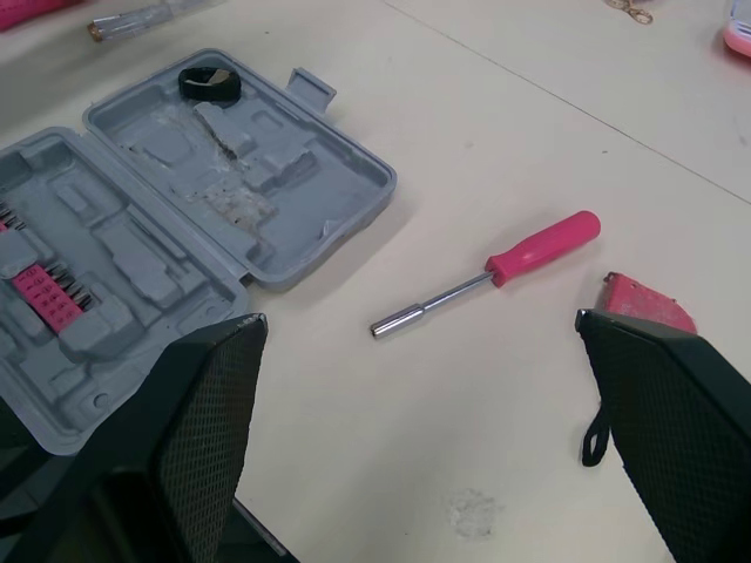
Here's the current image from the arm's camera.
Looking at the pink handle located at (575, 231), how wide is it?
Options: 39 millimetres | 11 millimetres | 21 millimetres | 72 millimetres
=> 21 millimetres
